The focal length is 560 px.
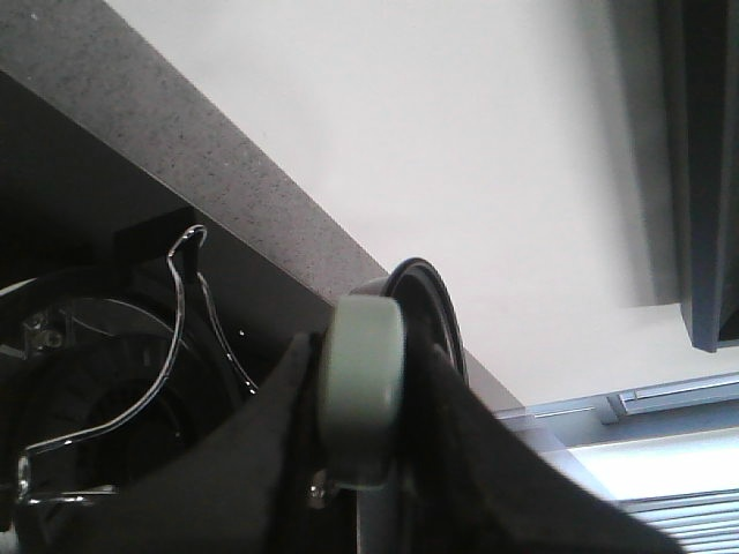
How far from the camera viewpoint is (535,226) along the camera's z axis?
1.968 ft

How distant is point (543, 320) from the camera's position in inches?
32.30

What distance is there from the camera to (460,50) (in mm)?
394

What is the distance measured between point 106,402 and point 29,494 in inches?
1.94

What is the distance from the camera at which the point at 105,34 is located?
1.136 ft

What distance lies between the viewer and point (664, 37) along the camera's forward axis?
0.365 m

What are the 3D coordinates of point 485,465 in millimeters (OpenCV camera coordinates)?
(15, 27, 72)

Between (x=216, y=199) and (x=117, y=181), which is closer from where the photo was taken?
(x=117, y=181)

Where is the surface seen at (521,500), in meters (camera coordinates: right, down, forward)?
(0.017, 0.028, 0.064)

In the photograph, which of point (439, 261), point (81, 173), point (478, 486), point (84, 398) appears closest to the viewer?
point (478, 486)

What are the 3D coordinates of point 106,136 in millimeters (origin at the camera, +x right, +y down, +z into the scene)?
(-149, -65, 323)

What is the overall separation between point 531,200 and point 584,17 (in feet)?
0.683

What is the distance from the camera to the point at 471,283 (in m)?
0.713

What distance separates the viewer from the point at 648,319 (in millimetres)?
827

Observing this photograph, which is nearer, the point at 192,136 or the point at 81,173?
the point at 81,173

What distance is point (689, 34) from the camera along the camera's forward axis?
313 mm

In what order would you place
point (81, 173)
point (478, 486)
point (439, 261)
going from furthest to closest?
point (439, 261) → point (81, 173) → point (478, 486)

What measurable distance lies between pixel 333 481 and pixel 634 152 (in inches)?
18.50

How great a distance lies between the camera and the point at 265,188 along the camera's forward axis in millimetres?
469

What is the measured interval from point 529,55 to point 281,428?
38.0 cm

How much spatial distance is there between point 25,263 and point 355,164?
0.295 meters

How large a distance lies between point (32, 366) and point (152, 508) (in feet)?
0.680
